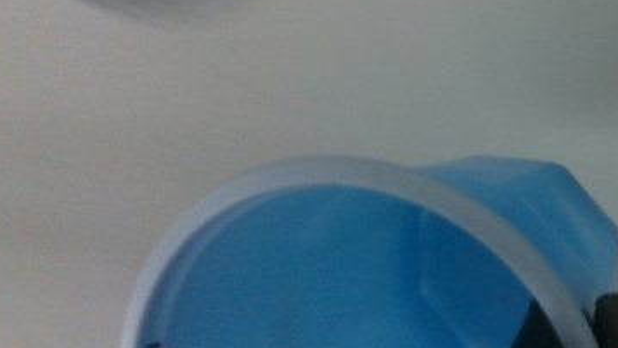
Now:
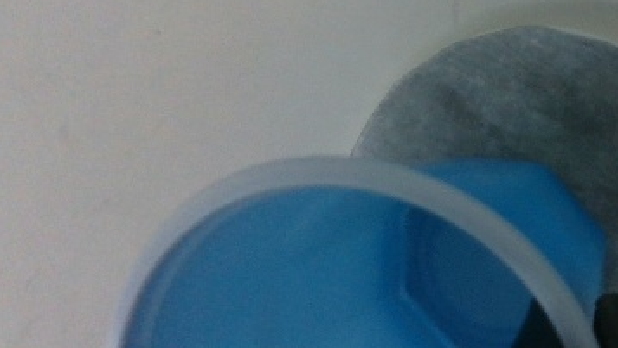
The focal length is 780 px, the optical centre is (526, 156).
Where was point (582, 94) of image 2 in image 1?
out of view
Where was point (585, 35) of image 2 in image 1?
out of view
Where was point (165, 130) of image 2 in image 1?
out of view
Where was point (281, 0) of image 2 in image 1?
out of view
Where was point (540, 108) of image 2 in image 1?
out of view
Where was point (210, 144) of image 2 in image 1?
out of view
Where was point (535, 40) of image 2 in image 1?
out of view
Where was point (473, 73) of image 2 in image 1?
out of view
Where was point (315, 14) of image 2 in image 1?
out of view
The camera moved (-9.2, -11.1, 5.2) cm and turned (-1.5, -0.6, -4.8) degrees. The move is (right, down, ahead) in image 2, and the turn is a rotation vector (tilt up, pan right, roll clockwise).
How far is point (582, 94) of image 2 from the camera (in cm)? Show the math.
Match in image 1: out of view, so can't triangulate
Depth by eye ~ 17.1 cm
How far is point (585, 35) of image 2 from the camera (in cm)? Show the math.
Match in image 1: out of view, so can't triangulate
Depth by eye ~ 17.0 cm
